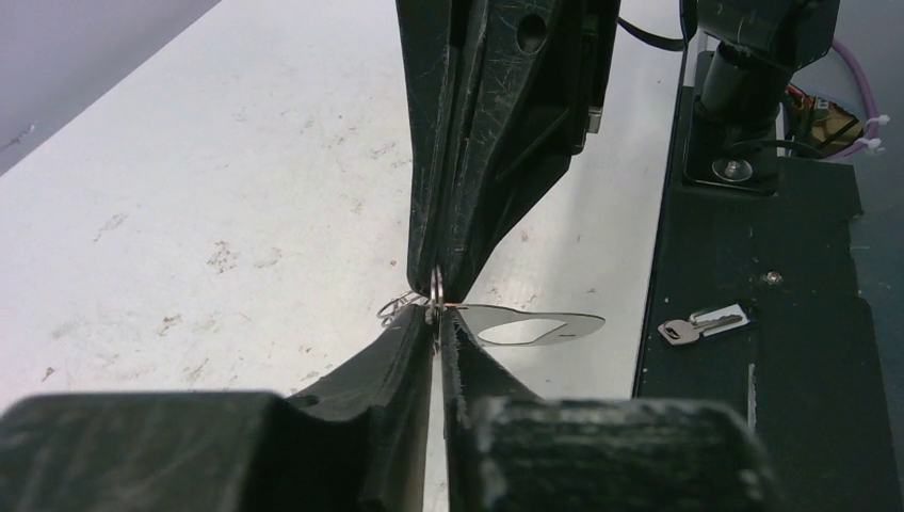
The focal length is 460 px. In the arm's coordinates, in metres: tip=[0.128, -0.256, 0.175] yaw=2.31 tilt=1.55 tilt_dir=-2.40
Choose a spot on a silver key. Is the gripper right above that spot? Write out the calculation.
Silver key: at (682, 331)
Where the gripper would land: (472, 457)
Error right in the picture ≈ 0.143 m
Error up in the picture ≈ 0.075 m
Picture right, in the arm's axes = (cos(yaw), sin(yaw)) = (cos(2.31), sin(2.31)) = (-0.674, 0.739)
Picture up, in the arm's axes = (-sin(yaw), cos(yaw)) = (-0.739, -0.674)
Move = error right × picture right + error up × picture up = 0.143 × (-0.674, 0.739) + 0.075 × (-0.739, -0.674) = (-0.152, 0.055) m
Goal = tip + move = (0.128, -0.256) + (-0.152, 0.055) = (-0.024, -0.201) m
Length of the move = √((-0.152)² + 0.055²) = 0.162 m
Lined up (within 0.02 m)? 0.162 ≥ 0.02, so no
